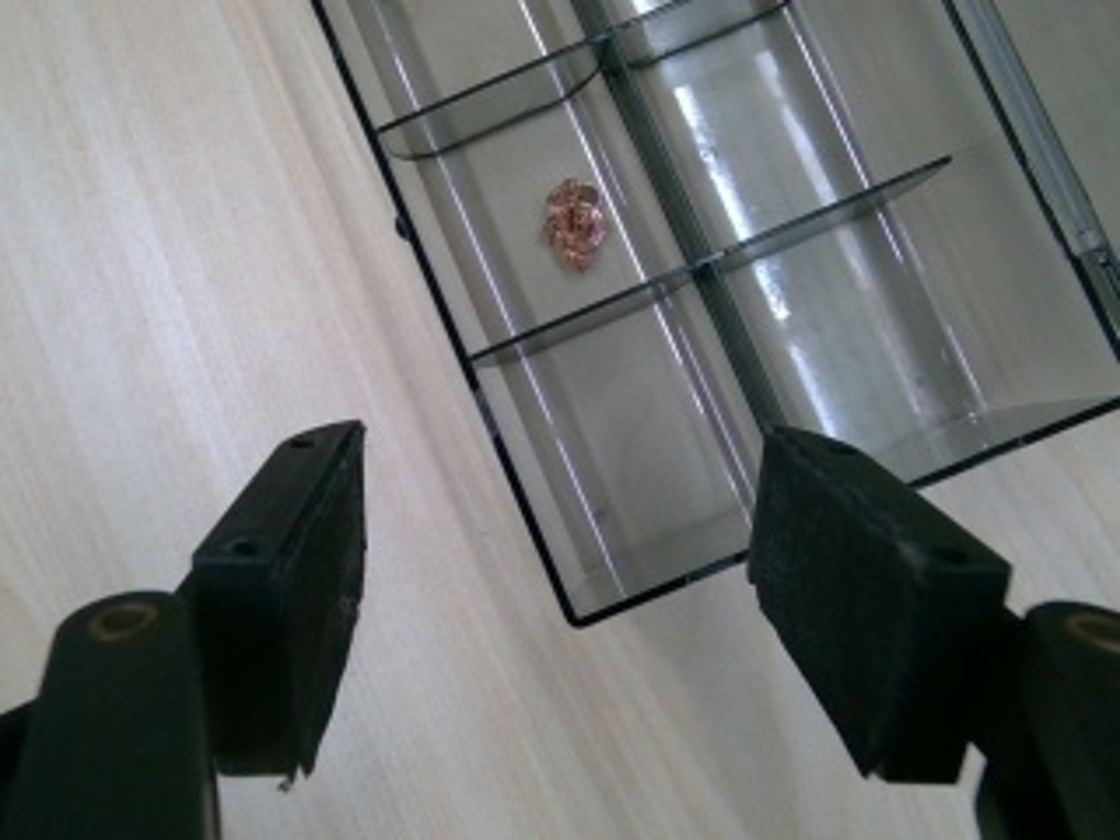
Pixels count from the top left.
object width the small coppery trinket at (575, 218) (inches)	0.6
the small coppery trinket at (575, 218) size along longest axis (inches)	0.9
the small coppery trinket at (575, 218) range from camera (inches)	7.9
